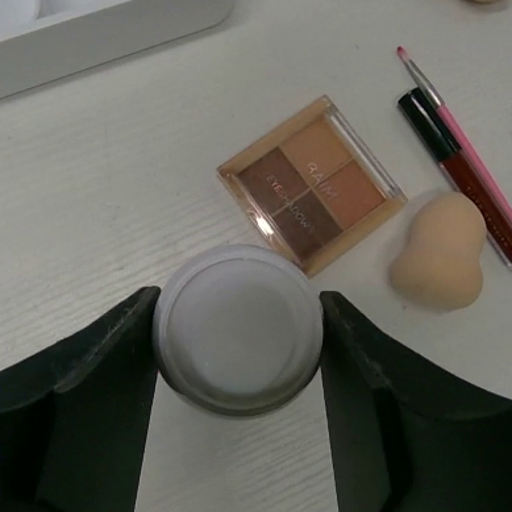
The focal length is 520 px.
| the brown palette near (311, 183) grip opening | 7 cm |
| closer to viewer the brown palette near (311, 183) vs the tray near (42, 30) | the tray |
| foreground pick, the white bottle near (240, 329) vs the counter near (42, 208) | the white bottle |
